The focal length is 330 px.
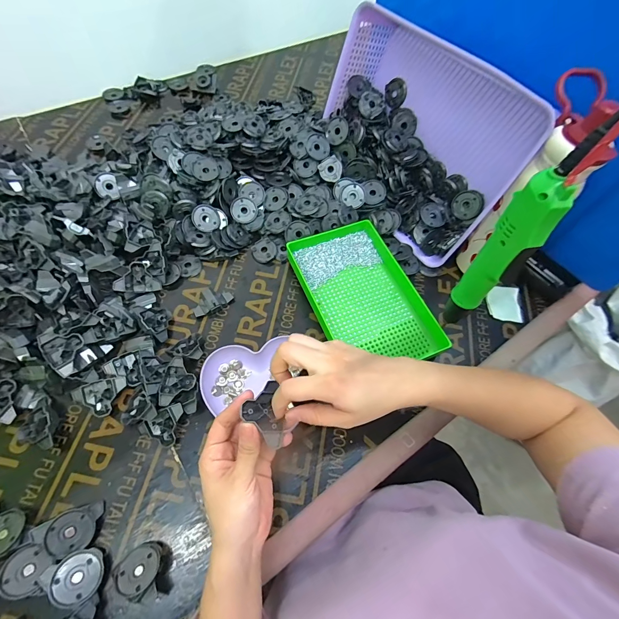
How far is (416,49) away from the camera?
500mm

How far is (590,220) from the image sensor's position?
3.638 feet

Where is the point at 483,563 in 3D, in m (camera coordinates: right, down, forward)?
(0.130, 0.190, 0.244)

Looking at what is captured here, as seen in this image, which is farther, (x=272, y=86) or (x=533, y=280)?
(x=272, y=86)

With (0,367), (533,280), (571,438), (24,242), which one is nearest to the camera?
(571,438)

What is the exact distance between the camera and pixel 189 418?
1.363 feet

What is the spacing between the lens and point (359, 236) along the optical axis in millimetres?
547

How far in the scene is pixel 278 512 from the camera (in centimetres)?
37.3

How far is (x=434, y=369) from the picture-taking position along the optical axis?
335mm

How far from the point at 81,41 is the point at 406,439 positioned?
89.6cm

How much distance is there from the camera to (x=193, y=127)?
54.7 centimetres

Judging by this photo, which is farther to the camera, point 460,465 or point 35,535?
point 460,465

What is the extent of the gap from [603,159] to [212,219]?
0.51 meters

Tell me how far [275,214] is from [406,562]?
47.8 centimetres

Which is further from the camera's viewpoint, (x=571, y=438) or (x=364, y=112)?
(x=364, y=112)

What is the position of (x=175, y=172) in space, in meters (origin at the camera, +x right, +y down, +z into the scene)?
(-0.215, -0.221, 0.527)

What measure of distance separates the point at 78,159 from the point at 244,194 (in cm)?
31.5

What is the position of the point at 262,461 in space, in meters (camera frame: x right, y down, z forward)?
(-0.048, 0.154, 0.331)

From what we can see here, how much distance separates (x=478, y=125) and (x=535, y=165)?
142 millimetres

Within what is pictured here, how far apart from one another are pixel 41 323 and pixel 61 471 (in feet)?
0.61

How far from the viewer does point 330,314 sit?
486 mm

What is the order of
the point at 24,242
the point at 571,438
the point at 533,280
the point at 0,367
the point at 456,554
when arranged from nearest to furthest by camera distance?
1. the point at 456,554
2. the point at 571,438
3. the point at 0,367
4. the point at 24,242
5. the point at 533,280

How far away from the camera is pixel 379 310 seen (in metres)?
0.49
